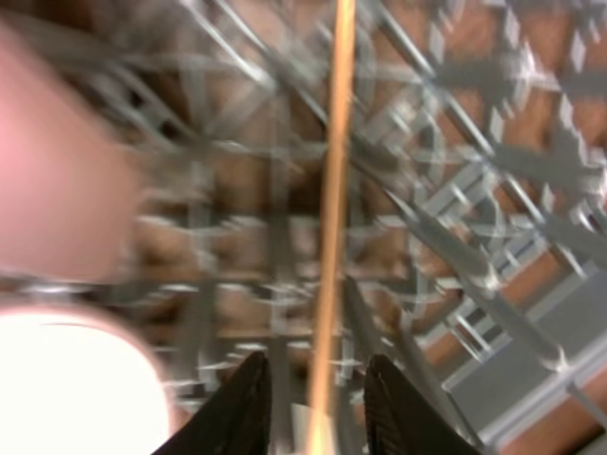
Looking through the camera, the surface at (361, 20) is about 7.9 inches away.
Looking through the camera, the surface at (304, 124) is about 8.4 inches away.
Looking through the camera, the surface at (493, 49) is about 8.2 inches away.
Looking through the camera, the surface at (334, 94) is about 8.3 inches away.
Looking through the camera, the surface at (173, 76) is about 8.0 inches away.
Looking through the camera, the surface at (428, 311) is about 9.8 inches away.
